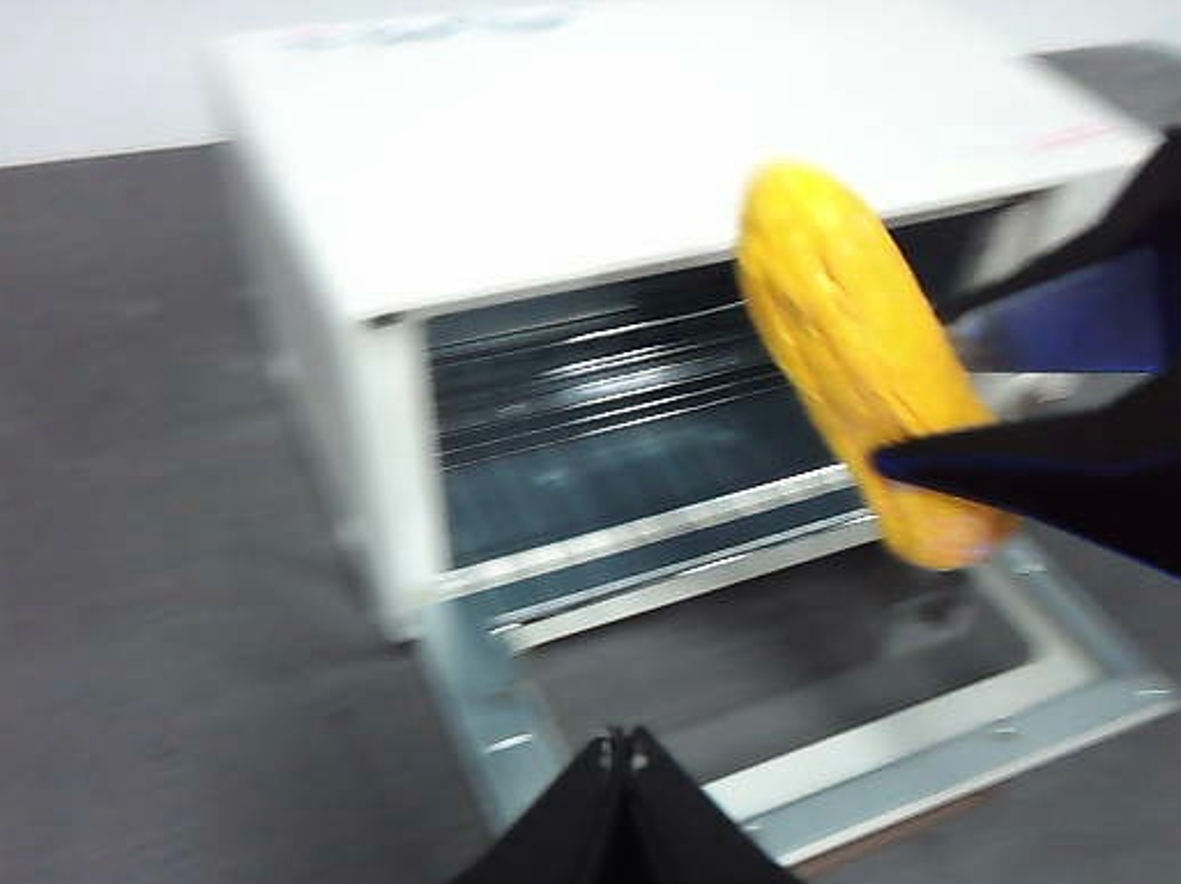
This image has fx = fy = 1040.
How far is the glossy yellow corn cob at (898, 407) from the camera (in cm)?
29.6
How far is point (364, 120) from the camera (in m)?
0.405
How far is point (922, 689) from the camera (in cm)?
48.8
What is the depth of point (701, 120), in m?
0.424
